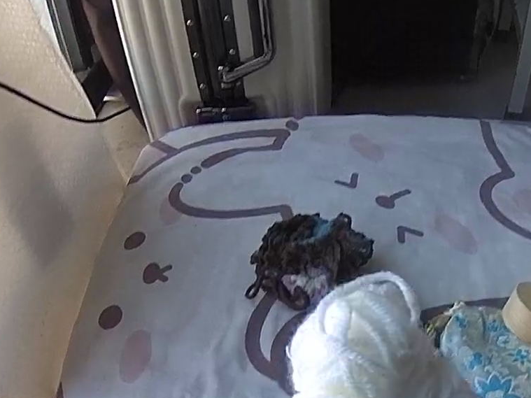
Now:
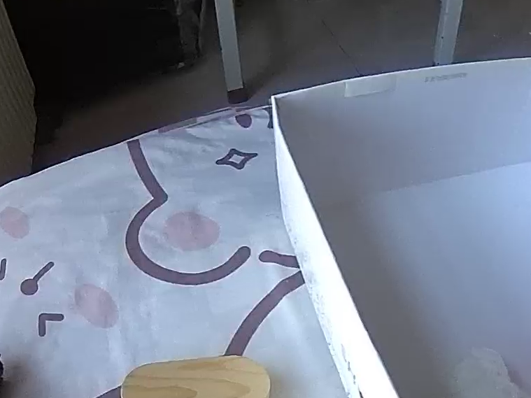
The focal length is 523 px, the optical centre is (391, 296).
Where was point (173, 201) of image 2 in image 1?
[519, 178]
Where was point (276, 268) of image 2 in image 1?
out of view
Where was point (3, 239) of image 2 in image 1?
[354, 157]
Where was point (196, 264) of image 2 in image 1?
out of view
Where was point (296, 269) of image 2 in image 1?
out of view
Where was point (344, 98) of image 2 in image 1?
out of view
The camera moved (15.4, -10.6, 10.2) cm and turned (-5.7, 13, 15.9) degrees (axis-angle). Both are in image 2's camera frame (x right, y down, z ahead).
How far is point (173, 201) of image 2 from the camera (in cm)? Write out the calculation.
Same point in image 1: (519, 178)
Lens distortion: too large to triangulate
Depth by eye ≈ 40.8 cm
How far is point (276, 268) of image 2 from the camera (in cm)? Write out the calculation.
Same point in image 1: out of view, so can't triangulate
Depth by eye ≈ 37.8 cm
